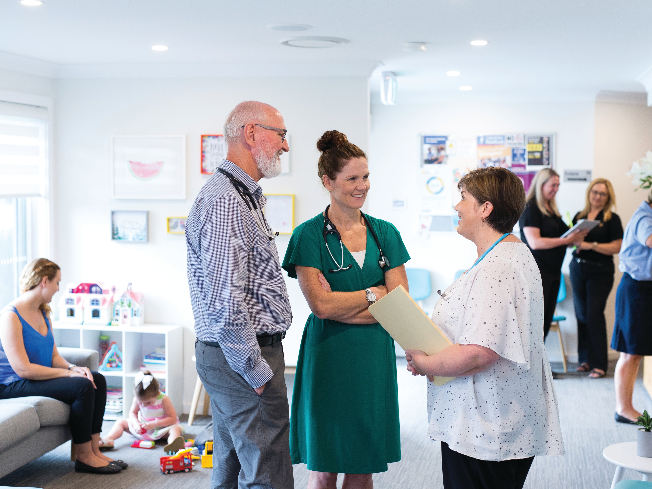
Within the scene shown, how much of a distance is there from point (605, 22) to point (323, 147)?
1841 mm

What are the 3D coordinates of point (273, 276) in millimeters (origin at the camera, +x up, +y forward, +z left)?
(-101, 1979, 165)

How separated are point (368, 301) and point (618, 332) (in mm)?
2657

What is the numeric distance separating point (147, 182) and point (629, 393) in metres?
3.60

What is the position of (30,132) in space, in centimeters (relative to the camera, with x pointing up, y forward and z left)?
(78, 441, 206)

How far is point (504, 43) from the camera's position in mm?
3655

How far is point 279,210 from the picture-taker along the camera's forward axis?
14.3 feet

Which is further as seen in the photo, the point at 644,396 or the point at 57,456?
the point at 644,396

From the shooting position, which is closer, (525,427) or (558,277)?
(525,427)

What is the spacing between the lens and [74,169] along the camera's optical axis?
15.1ft

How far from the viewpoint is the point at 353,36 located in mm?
3477

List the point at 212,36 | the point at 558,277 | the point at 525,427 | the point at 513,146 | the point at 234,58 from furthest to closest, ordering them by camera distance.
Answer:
the point at 513,146 > the point at 558,277 > the point at 234,58 > the point at 212,36 > the point at 525,427

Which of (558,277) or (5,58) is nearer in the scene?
(5,58)

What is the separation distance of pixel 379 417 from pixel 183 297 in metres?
2.61

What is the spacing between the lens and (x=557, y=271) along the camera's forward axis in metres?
4.94

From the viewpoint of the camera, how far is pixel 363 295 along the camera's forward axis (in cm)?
215

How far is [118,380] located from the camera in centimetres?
464

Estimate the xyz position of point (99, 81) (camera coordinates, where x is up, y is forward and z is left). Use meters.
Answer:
(1.16, 4.51, 1.62)

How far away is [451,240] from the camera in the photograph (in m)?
6.00

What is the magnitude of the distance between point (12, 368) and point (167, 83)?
2.13 m

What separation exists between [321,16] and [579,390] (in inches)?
141

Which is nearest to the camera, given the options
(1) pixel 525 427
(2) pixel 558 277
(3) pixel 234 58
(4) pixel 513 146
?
(1) pixel 525 427

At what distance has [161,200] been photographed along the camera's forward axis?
4.50 metres
